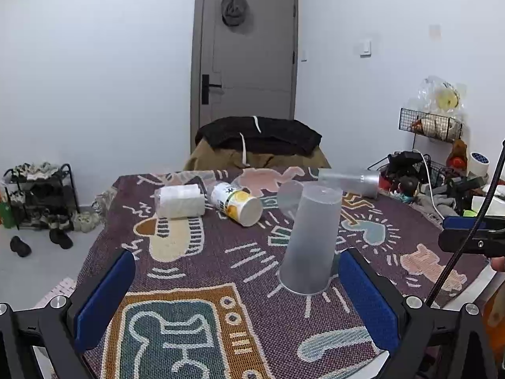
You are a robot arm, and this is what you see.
(1) If I crop a thin strip at a time from the left side, which of the tissue pack seen at column 179, row 200 or the frosted translucent cup seen at column 310, row 240 stays in the picture longer?
Solution: the frosted translucent cup
(2) When passing the frosted translucent cup seen at column 310, row 240 over to the tissue pack seen at column 179, row 200, does the object travel rightward in the photo?
Solution: no
